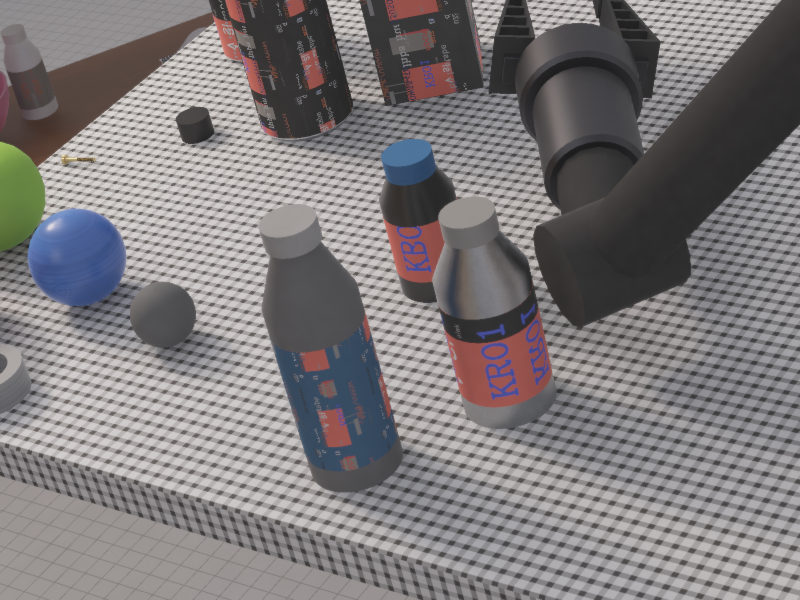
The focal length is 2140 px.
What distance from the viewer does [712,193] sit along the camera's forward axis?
1056 millimetres

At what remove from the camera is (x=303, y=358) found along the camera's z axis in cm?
109.7

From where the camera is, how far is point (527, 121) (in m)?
1.288

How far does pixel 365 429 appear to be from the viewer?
3.694ft

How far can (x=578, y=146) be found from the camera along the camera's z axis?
120.7 centimetres

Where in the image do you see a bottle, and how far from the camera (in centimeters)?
[326, 356], 109.5 centimeters

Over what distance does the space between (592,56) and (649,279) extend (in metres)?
0.176

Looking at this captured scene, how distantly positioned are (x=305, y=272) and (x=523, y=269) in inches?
4.77

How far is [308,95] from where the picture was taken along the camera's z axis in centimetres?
145.0

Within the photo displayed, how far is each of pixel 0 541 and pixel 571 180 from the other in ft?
4.771

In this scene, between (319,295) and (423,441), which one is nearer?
(319,295)

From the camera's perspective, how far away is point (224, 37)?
5.181 feet

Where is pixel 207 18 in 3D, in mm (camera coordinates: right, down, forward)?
(-254, -371, 2829)

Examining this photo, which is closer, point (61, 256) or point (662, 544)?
point (662, 544)

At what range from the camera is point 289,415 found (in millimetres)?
1214

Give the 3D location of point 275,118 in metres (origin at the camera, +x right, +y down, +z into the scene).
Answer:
(-0.085, -0.124, 1.464)

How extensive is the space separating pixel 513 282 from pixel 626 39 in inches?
10.01

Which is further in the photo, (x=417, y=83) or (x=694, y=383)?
(x=417, y=83)
